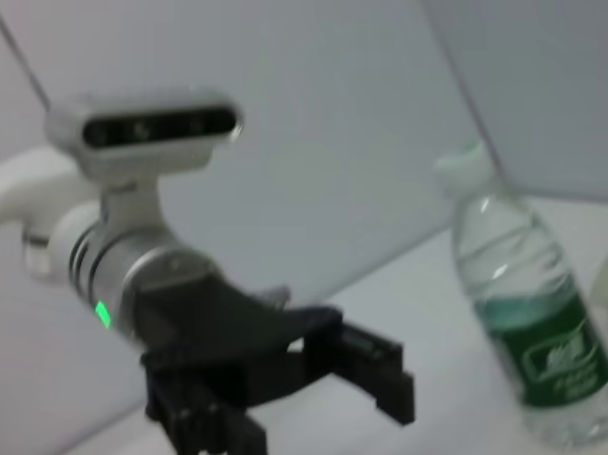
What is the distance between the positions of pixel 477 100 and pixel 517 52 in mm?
126

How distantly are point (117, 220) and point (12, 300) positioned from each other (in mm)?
394

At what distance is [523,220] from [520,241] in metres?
0.01

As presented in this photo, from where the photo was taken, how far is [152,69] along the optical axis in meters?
0.86

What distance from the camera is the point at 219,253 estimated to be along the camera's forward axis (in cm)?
89.8

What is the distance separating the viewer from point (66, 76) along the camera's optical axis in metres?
0.83

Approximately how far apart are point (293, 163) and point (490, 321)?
46.7 centimetres

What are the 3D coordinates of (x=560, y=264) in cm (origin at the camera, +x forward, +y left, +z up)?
(46.6, -14.0, -2.0)

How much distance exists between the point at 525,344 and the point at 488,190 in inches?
3.39

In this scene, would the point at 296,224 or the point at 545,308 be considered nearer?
the point at 545,308

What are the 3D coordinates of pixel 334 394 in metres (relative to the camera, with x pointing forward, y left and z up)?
(0.700, -0.025, -0.133)

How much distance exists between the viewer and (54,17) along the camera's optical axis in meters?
0.82

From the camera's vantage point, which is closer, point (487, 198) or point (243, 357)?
point (243, 357)

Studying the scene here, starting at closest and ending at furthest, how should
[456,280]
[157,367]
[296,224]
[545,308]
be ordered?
[157,367], [545,308], [456,280], [296,224]

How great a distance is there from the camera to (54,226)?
516 mm

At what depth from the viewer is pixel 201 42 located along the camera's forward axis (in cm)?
86.9

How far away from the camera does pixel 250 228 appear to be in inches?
35.65

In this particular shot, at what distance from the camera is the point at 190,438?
0.35m

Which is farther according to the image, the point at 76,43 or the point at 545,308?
the point at 76,43

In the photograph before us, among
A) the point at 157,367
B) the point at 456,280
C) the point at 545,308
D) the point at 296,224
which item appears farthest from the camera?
the point at 296,224

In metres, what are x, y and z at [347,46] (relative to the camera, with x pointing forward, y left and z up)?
(0.918, -0.046, 0.195)

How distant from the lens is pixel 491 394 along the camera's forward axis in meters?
0.58

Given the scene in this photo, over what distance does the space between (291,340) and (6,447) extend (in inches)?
21.60
